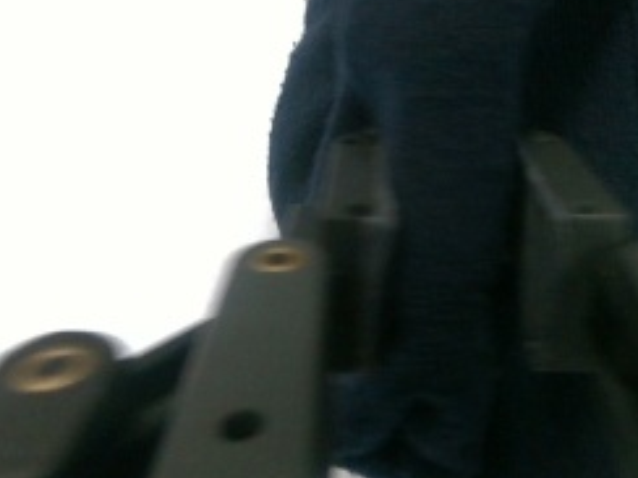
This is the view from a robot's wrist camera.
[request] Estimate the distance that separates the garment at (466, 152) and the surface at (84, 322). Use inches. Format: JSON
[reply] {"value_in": 6.3}
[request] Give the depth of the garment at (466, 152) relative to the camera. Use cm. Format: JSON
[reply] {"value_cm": 9.2}
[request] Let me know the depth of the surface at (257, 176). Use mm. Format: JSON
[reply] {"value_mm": 228}
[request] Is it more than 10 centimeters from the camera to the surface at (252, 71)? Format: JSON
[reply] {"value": true}
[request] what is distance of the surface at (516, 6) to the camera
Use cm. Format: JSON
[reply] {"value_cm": 9.0}
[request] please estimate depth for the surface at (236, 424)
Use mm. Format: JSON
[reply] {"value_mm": 57}
